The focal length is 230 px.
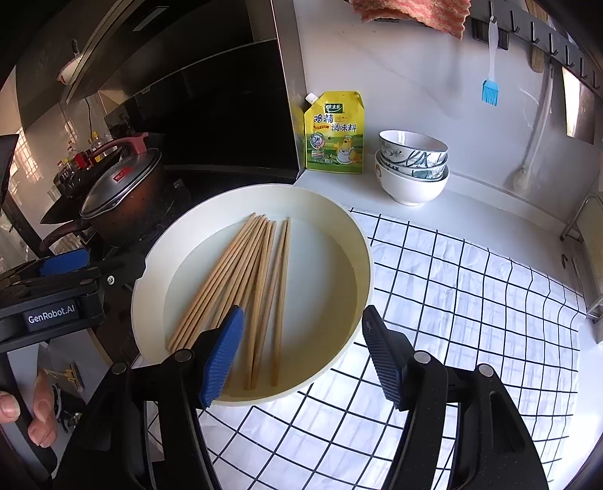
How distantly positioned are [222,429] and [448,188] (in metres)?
0.56

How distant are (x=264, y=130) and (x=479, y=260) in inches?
17.85

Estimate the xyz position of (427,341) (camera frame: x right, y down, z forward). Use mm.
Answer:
(149, 101, 235)

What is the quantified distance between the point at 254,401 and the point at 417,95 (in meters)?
0.49

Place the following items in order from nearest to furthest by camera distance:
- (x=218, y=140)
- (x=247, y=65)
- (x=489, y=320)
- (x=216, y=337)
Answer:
(x=216, y=337)
(x=489, y=320)
(x=247, y=65)
(x=218, y=140)

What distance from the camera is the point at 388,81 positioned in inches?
12.15

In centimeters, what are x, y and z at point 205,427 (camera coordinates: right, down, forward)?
(-11.2, 19.5, 19.6)

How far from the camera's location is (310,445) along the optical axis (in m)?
0.18

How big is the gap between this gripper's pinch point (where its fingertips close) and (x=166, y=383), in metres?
0.09

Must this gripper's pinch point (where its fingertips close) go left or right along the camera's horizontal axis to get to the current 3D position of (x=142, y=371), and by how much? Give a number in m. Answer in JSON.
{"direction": "left", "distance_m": 0.063}

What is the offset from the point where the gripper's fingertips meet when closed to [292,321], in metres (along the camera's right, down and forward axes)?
(-0.013, 0.035, 0.123)

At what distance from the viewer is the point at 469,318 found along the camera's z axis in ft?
0.79

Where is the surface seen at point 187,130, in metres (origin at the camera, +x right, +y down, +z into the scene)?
(-0.302, -0.333, 0.487)

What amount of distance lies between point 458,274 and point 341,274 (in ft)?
0.58

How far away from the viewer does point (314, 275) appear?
28.7 cm

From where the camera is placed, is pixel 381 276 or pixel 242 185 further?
pixel 242 185

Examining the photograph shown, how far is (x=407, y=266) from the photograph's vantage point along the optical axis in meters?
0.30

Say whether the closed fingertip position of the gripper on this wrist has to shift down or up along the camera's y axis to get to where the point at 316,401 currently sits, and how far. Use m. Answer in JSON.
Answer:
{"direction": "down", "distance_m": 0.117}

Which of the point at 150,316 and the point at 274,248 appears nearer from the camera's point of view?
the point at 150,316

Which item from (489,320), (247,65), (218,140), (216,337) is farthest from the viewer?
(218,140)

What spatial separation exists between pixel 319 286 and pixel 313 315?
0.126ft

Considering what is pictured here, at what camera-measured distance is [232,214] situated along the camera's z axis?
1.153 ft

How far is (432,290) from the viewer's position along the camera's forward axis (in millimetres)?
276

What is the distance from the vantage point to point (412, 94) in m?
0.31

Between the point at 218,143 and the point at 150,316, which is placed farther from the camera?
the point at 218,143

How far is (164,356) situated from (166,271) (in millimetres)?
132

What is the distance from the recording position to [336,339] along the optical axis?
0.766 ft
